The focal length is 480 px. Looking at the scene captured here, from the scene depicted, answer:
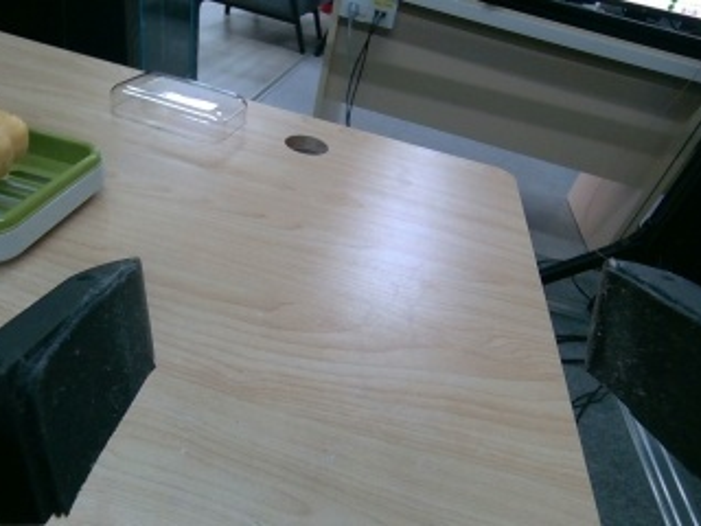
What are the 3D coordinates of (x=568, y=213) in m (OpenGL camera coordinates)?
(0.940, 0.213, -2.067)

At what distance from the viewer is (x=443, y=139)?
62.59 inches

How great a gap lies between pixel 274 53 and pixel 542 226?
202.6 cm

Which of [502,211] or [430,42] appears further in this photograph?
[430,42]

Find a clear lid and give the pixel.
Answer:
(178, 104)

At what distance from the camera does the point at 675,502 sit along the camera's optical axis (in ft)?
3.666

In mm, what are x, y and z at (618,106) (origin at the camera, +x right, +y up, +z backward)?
(797, 466, -1420)

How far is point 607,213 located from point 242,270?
175.2cm

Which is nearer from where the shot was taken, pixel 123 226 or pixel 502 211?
pixel 123 226

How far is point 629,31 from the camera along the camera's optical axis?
1.291 m

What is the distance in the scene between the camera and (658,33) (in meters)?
1.260

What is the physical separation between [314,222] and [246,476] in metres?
0.231

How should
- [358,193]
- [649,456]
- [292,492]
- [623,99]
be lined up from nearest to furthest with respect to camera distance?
[292,492]
[358,193]
[649,456]
[623,99]

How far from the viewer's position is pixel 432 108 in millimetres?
1529

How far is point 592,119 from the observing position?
4.777ft

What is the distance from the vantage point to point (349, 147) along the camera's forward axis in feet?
1.790

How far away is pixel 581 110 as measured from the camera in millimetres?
1448

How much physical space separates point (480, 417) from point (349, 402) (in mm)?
79
